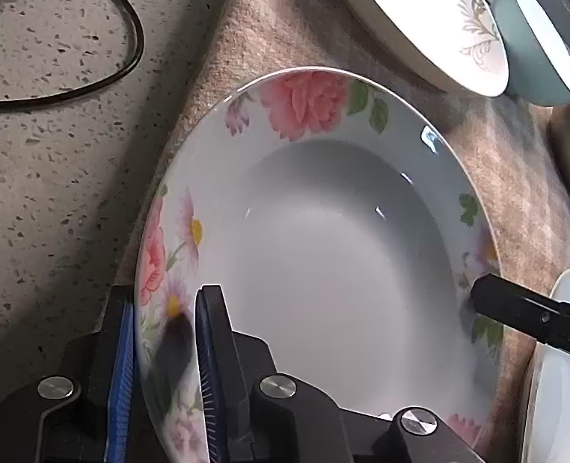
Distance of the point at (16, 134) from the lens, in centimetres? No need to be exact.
15cm
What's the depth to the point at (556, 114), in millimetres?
383mm
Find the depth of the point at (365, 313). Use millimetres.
194mm
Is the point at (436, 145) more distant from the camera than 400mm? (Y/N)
N
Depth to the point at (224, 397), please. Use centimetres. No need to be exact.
8cm
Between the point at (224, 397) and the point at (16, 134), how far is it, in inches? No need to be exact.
5in
